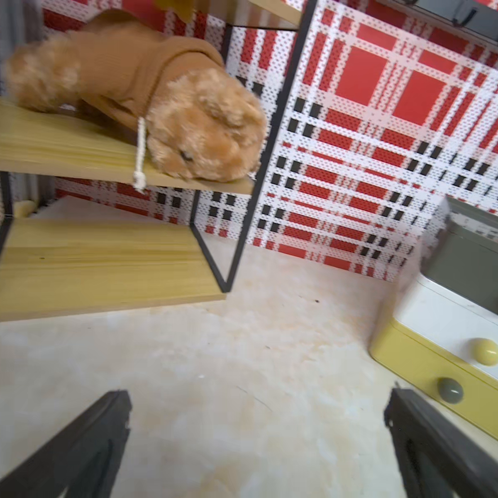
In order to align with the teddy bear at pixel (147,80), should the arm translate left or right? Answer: Left, I think.
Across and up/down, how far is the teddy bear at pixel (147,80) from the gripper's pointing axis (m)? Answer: The gripper should go 0.103 meters left and 0.099 meters up.
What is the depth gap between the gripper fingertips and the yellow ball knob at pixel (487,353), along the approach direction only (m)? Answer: Roughly 0.171 meters.
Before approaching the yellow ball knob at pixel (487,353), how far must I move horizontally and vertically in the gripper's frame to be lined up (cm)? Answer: You'd move 26.3 centimeters right and 16.0 centimeters down.
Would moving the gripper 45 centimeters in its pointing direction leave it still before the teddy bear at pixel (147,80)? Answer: no
